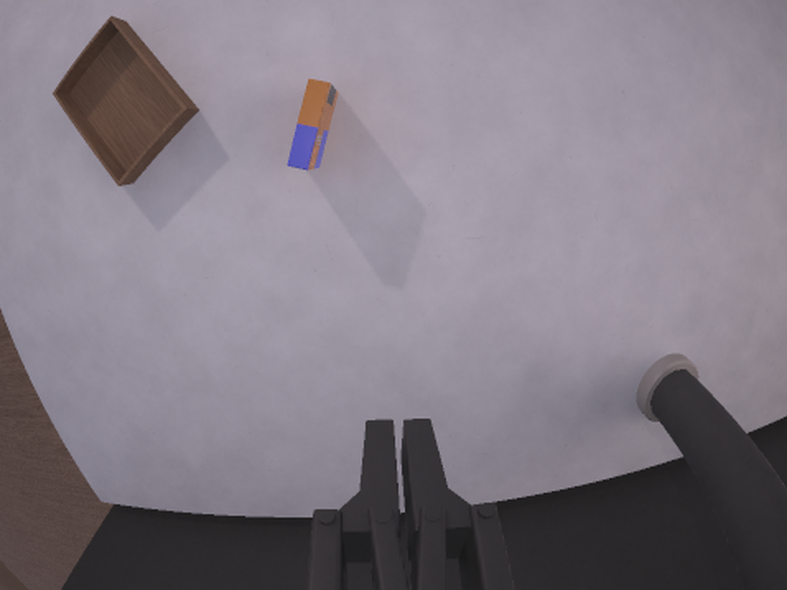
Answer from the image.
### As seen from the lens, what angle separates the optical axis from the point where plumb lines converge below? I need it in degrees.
20 degrees

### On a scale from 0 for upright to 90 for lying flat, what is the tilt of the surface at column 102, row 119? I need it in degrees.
90 degrees

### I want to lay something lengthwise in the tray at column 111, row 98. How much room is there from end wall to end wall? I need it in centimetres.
14 cm

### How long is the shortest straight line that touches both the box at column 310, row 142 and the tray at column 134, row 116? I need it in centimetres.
11 cm

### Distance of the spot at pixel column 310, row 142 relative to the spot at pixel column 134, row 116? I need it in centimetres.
20 cm

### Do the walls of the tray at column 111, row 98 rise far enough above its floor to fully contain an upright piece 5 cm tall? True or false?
false

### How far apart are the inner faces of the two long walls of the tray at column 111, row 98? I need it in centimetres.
10 cm

